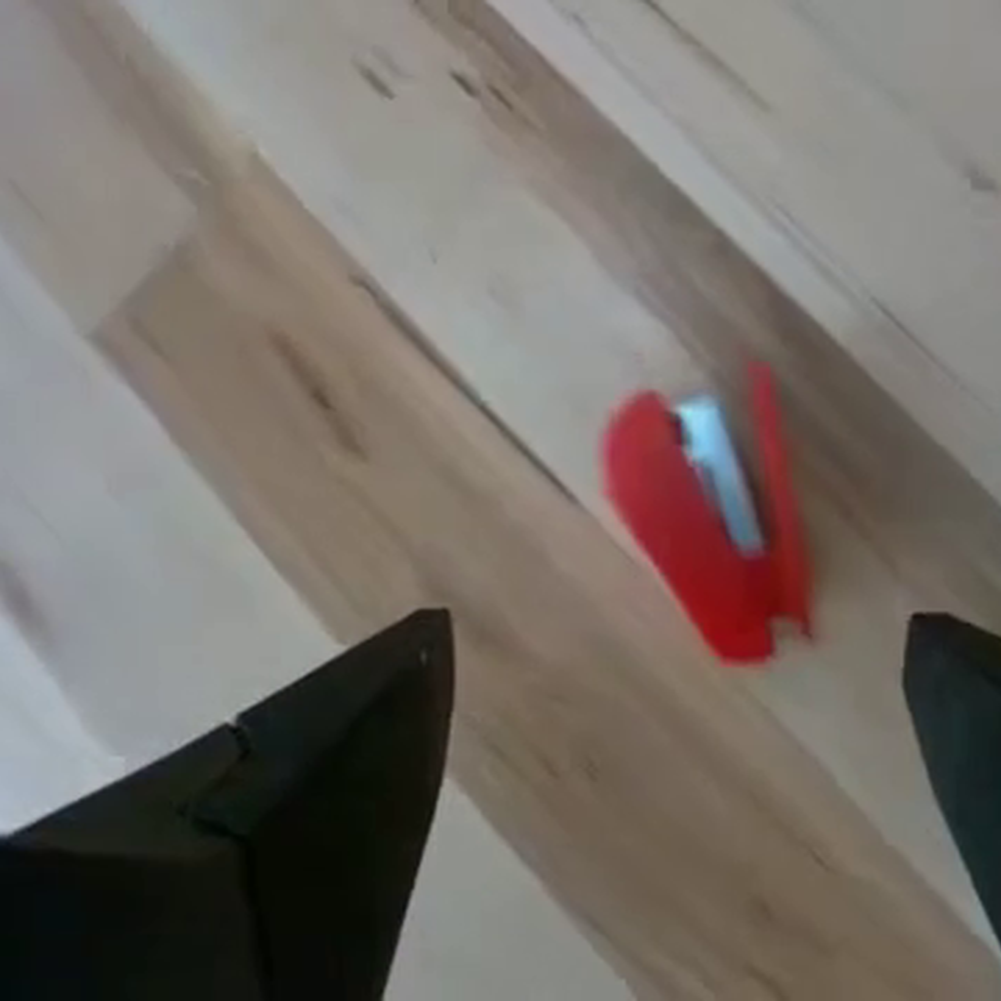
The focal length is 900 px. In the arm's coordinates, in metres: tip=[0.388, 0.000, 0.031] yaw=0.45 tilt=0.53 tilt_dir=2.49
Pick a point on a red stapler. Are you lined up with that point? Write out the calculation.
Red stapler: at (704, 513)
Going straight down, the gripper lands at: (723, 659)
Offset right in the image ≈ -0.001 m
Offset up in the image ≈ 0.021 m
Image right, in the arm's axes = (cos(yaw), sin(yaw)) = (cos(0.45), sin(0.45)) = (0.900, 0.435)
Image up, in the arm's axes = (-sin(yaw), cos(yaw)) = (-0.435, 0.900)
Move = offset right · image right + offset up · image up = -0.001 · (0.900, 0.435) + 0.021 · (-0.435, 0.900) = (-0.010, 0.018) m
New position = tip + move = (0.388, 0.000) + (-0.010, 0.018) = (0.378, 0.018) m
Length of the move = √((-0.010)² + 0.018²) = 0.021 m
Lined up (within 0.02 m)? 0.021 ≥ 0.02, so no
